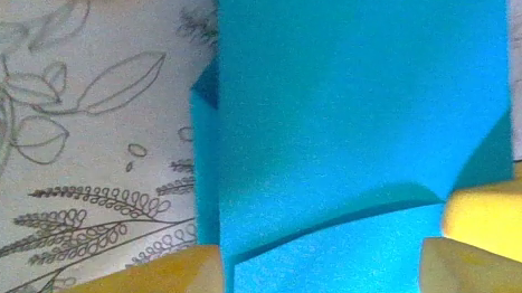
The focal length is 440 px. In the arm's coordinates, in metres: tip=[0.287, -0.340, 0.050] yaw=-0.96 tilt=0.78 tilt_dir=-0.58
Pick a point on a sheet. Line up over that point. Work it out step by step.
Sheet: pixel (366, 35)
Where the gripper would land: (258, 225)
Gap right in the image ~ 0.036 m
Gap up in the image ~ 0.047 m
Image right, in the arm's axes = (cos(yaw), sin(yaw)) = (cos(-0.96), sin(-0.96)) = (0.574, -0.819)
Image up, in the arm's axes = (-sin(yaw), cos(yaw)) = (0.819, 0.574)
Move = gap right * image right + gap up * image up = 0.036 * (0.574, -0.819) + 0.047 * (0.819, 0.574) = (0.059, -0.003) m
Target = tip + move = (0.287, -0.340) + (0.059, -0.003) = (0.346, -0.343) m
Distance to move = sqrt(0.059**2 + (-0.003)**2) = 0.059 m
Already lined up (within 0.02 m)? 0.059 >= 0.02, so no
